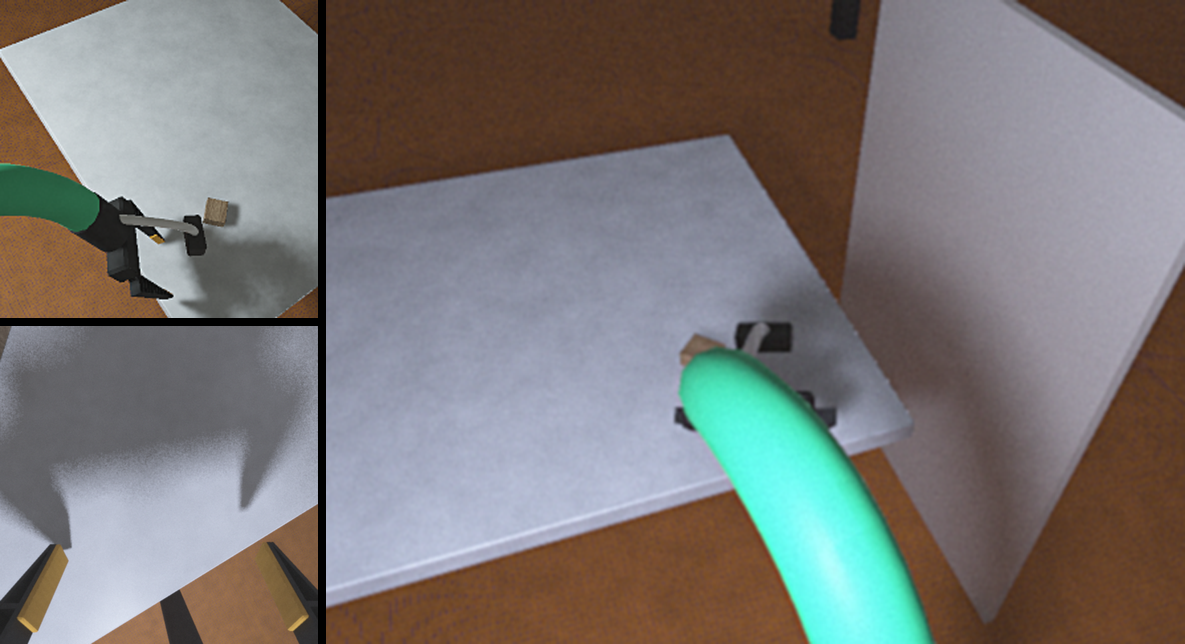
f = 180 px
> Tell me the distance between the camera and the spot at pixel (195, 457).
1) 2.4 inches 2) 4.5 inches 3) 8.7 inches
2
> Please give distance of the spot at pixel (141, 436) from the spot at pixel (292, 428).
1) 13.6 inches 2) 7.4 inches 3) 4.0 inches 4) 2.2 inches
3
> which is deeper the spot at pixel (292, 428) or the spot at pixel (17, 407)
1) the spot at pixel (17, 407) 2) the spot at pixel (292, 428)
2
